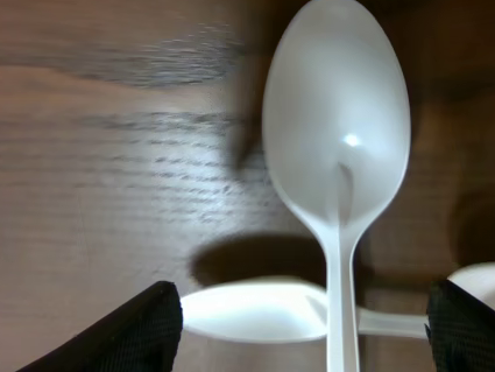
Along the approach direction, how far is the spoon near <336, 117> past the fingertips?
2.0cm
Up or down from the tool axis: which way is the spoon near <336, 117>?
up
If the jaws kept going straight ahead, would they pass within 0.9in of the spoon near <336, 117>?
no
